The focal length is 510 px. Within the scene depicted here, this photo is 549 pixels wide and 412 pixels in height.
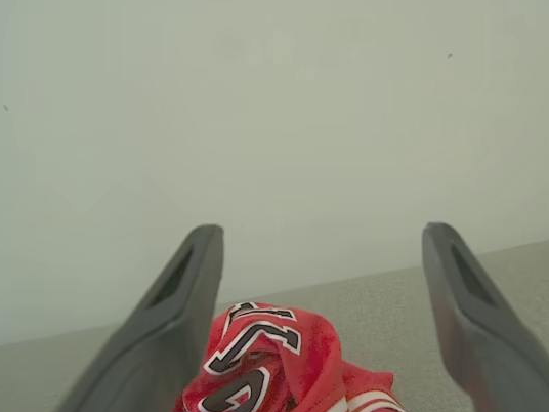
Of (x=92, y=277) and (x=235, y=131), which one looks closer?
(x=235, y=131)

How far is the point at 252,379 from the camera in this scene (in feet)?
0.83

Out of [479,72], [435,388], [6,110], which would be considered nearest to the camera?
[435,388]

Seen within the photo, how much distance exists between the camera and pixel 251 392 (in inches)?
9.90

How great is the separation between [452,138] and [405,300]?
26.8cm

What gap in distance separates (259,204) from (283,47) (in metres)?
0.20

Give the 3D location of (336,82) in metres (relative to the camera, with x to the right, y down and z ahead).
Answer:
(0.076, -0.153, 0.615)

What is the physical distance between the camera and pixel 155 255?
70.9cm

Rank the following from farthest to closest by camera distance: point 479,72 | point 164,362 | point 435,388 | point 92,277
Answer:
point 92,277, point 479,72, point 435,388, point 164,362

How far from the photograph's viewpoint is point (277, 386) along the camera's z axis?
0.838ft

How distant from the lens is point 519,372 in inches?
2.69

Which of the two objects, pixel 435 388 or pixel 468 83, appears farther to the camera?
pixel 468 83

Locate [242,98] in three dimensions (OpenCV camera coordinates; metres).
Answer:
(-0.040, -0.134, 0.632)

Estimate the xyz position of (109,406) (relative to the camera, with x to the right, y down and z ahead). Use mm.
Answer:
(-23, 28, 74)

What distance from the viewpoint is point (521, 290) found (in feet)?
1.40

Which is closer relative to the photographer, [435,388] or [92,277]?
[435,388]

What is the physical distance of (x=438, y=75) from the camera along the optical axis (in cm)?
60.1

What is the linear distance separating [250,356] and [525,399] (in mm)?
204

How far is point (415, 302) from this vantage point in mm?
446

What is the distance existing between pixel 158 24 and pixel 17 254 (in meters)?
0.37

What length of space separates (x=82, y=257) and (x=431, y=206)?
0.48 m

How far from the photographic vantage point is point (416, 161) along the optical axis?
2.098ft

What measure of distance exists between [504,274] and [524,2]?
0.34m
